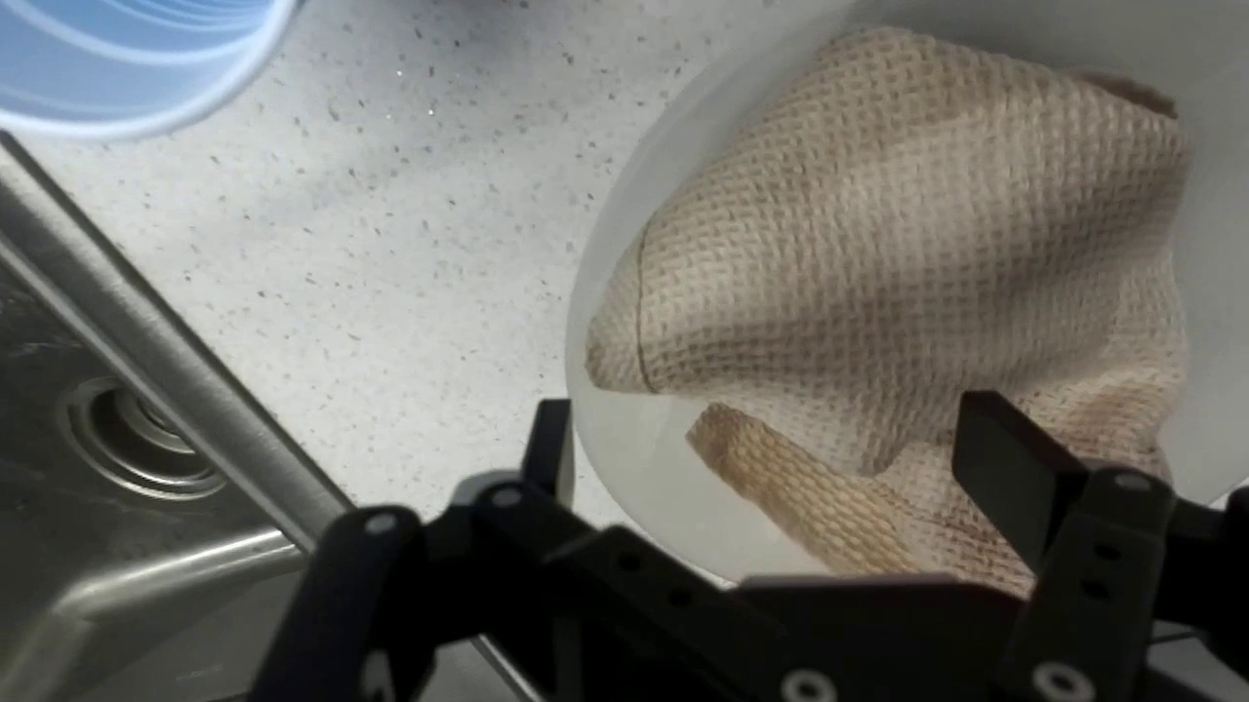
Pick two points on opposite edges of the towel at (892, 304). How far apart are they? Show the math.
True span ≈ 17.3 cm
Edge pixels: (615, 264), (1186, 347)
Span in pixels = sqrt((1186 - 615)^2 + (347 - 264)^2) = 577 px
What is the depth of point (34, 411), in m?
0.497
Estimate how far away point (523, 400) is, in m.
0.308
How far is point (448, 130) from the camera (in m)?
0.239
